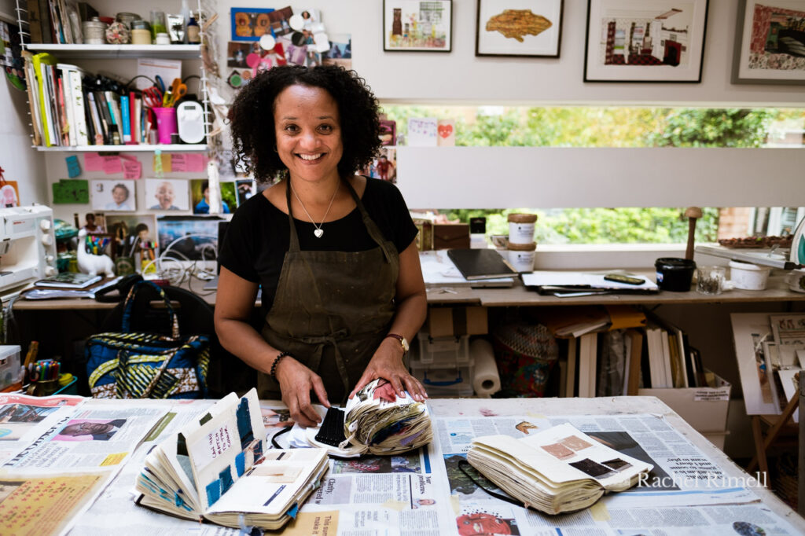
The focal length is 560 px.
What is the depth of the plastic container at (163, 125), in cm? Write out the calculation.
Opposite edges: (163, 107), (167, 144)
Physical size ≈ 19.5 cm
Size in the image = √((167 − 163)² + (144 − 107)²) = 37 px
Distance from the camera = focal length × physical size / size in the image = 560 × 19.5 / 37 = 295.1 cm
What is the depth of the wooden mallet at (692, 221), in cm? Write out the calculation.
Opposite edges: (693, 206), (693, 259)
Physical size ≈ 26.8 cm
Size in the image = 259 − 206 = 53 px
Distance from the camera = focal length × physical size / size in the image = 560 × 26.8 / 53 = 283.2 cm
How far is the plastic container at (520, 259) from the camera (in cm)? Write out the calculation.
Opposite edges: (521, 243), (521, 273)
Physical size ≈ 15.6 cm
Size in the image = 273 − 243 = 30 px
Distance from the camera = focal length × physical size / size in the image = 560 × 15.6 / 30 = 291.2 cm
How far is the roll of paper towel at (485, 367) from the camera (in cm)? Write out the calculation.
Opposite edges: (476, 338), (489, 397)
Physical size ≈ 28.8 cm
Size in the image = √((489 − 476)² + (397 − 338)²) = 60 px
Distance from the camera = focal length × physical size / size in the image = 560 × 28.8 / 60 = 268.8 cm
